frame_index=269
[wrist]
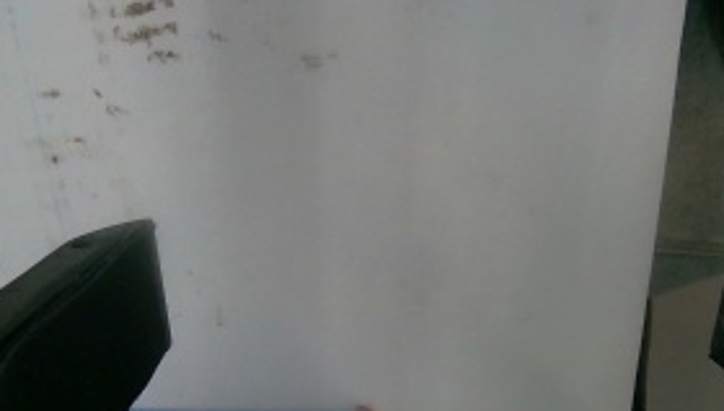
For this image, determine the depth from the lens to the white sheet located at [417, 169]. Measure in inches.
10.6 inches.

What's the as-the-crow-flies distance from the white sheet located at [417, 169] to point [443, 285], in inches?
2.5 inches.

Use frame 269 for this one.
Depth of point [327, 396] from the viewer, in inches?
12.2 inches.

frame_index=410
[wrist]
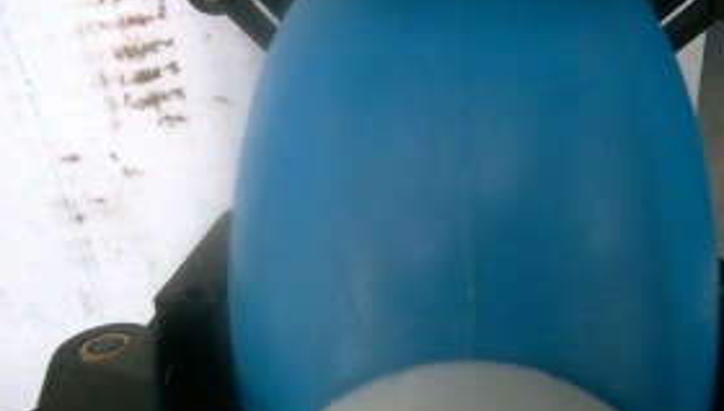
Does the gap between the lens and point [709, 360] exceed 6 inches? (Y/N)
N.

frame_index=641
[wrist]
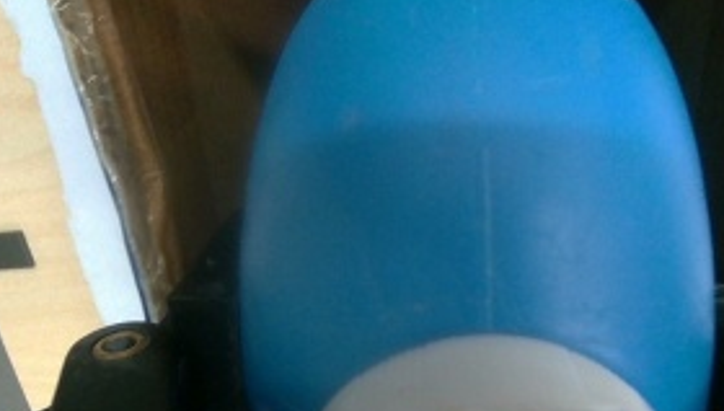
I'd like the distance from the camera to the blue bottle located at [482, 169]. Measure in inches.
2.6 inches.

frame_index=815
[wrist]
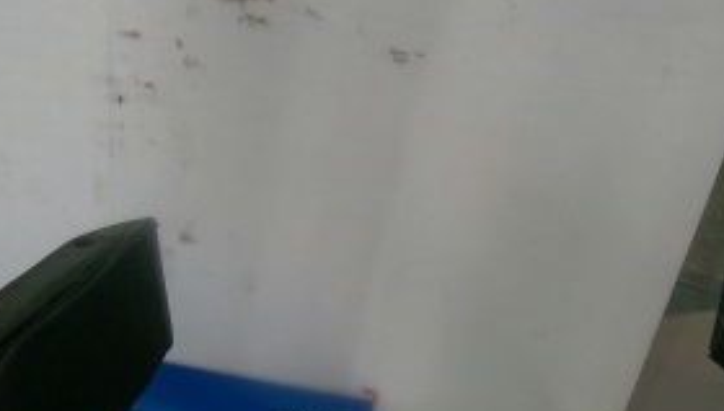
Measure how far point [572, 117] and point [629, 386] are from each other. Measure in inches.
6.3 inches.

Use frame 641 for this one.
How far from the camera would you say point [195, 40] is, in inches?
4.2 inches.

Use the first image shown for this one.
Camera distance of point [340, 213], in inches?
10.9 inches.

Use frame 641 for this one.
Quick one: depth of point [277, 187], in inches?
2.9 inches.

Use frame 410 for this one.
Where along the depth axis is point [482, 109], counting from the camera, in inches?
2.6 inches.

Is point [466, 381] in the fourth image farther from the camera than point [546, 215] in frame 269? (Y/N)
Y.

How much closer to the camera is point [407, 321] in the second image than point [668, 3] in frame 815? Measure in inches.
7.0 inches.

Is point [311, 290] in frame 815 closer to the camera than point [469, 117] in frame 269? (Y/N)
N.

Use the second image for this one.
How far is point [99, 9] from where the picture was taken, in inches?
10.0 inches.

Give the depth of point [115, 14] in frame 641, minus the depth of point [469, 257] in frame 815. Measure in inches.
-8.4 inches.

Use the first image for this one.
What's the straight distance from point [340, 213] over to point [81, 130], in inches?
5.1 inches.

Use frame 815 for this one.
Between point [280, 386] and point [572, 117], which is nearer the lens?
Point [572, 117].

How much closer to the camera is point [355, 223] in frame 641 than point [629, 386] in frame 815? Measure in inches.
9.5 inches.

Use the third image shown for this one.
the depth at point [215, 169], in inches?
3.5 inches.

